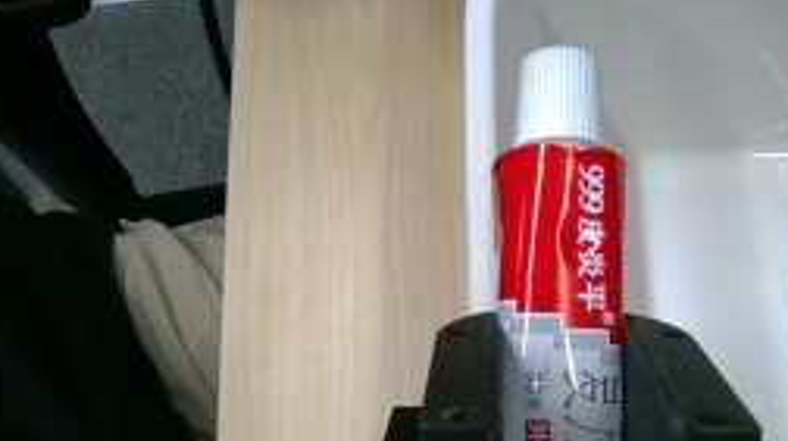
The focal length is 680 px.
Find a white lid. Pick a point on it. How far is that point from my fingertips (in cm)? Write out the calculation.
Where the fingertips would meet: pixel (543, 371), depth ~ 11.2 cm
White lid: pixel (558, 79), depth ~ 9.2 cm
Ahead = object depth - fingertip depth = 9.2 - 11.2 = -2.0 cm
Right of the fingertips ~ 0.0 cm
Down from the fingertips ~ -4.1 cm
Distance = sqrt(ahead**2 + right**2 + down**2) = sqrt((-2.0)**2 + 0.0**2 + (-4.1)**2) = 4.6 cm
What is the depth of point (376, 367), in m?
0.285
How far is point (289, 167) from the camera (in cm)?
31.4
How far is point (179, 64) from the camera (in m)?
1.126
